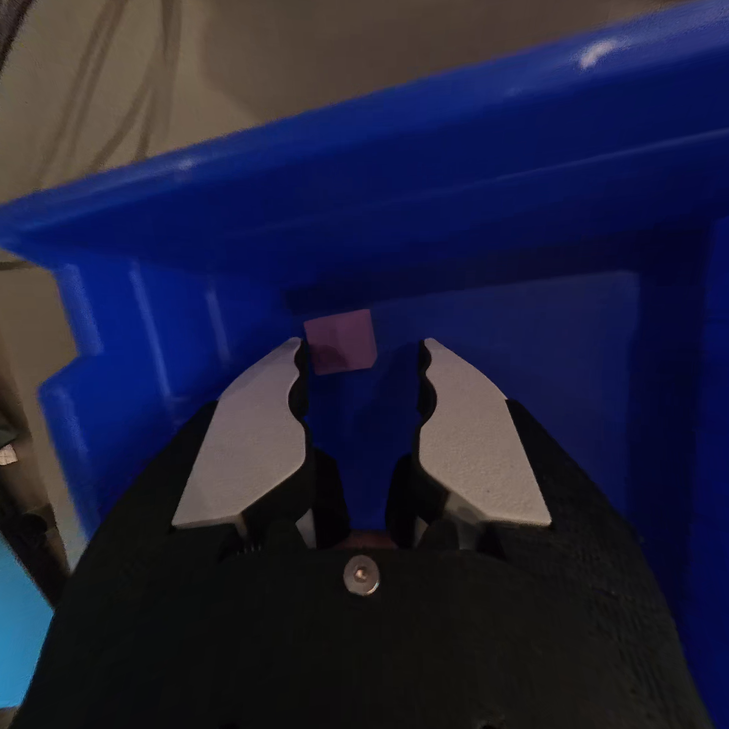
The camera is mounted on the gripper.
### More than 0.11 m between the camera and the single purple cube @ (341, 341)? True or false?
true

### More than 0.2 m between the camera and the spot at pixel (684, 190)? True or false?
false

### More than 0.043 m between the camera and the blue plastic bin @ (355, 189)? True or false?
true

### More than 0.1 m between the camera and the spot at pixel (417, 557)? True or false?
false

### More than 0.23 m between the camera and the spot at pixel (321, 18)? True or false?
false

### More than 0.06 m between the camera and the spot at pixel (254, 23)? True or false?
true

